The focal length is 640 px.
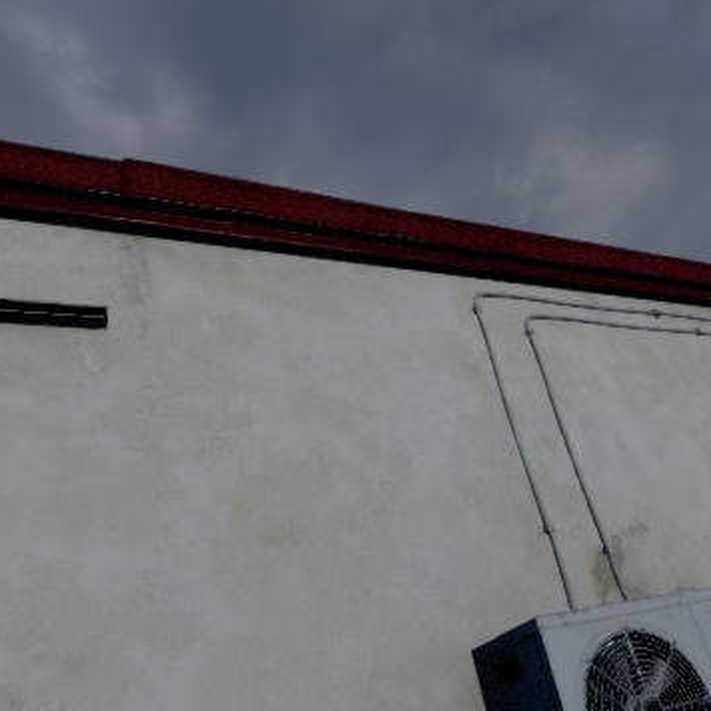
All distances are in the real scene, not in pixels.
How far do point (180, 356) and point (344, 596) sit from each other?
927mm

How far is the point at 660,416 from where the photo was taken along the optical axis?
2.72 metres

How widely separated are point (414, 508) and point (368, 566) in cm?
27

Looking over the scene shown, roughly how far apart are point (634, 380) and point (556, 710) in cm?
179

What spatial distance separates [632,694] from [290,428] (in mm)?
1280

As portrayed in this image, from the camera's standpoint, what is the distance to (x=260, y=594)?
5.77ft

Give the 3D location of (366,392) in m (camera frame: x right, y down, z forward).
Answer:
(0.05, 0.14, 2.30)

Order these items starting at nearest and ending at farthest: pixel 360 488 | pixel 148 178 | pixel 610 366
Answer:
pixel 360 488 → pixel 148 178 → pixel 610 366

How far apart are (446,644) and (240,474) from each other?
0.81m

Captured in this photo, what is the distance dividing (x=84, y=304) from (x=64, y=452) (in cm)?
53

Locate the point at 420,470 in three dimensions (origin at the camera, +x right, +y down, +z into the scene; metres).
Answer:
(0.23, 0.40, 2.16)

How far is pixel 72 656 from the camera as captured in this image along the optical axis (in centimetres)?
155

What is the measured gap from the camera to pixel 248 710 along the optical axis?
5.15 feet

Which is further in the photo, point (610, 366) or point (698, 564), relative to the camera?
point (610, 366)

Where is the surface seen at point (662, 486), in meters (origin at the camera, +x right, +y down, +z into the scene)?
(1.27, 0.54, 2.47)

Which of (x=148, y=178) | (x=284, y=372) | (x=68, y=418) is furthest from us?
(x=148, y=178)

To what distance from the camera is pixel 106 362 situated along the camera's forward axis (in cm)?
207

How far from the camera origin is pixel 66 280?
7.23 ft

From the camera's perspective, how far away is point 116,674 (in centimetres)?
155

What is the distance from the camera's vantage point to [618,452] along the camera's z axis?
251cm

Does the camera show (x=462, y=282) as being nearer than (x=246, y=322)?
No

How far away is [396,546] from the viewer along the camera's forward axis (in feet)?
6.44
